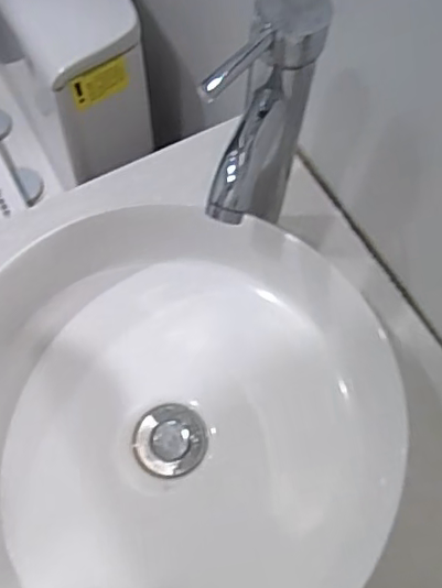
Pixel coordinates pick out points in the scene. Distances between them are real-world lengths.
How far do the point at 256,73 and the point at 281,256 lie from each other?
0.175 m

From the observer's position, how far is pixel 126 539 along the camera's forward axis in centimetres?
55.8

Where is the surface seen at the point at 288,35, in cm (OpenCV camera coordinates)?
(4.4, -16.7, 42.6)

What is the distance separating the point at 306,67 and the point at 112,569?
406 mm

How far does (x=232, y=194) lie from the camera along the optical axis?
1.522 feet

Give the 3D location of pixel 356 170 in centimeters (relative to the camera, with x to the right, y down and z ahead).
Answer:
(13.2, -12.1, 64.8)

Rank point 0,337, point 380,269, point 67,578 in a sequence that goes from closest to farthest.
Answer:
point 67,578
point 0,337
point 380,269

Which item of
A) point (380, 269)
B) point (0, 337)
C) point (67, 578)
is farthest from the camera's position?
point (380, 269)

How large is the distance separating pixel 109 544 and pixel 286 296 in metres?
0.250

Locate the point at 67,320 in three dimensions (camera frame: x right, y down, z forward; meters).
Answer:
(-0.139, 0.023, 0.619)

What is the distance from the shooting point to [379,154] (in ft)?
2.059

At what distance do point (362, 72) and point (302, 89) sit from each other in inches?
5.63

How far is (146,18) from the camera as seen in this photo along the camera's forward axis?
1038 mm

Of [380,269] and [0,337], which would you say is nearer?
[0,337]

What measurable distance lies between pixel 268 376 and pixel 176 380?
0.082 metres

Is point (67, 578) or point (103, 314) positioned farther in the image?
point (103, 314)

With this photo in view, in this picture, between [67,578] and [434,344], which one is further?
[434,344]

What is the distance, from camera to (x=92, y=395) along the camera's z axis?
61.0cm

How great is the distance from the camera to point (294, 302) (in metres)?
0.591

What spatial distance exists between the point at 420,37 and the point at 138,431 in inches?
15.99

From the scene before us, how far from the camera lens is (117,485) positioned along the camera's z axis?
0.583 m

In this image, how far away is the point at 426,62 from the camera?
550mm

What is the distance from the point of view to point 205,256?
608mm
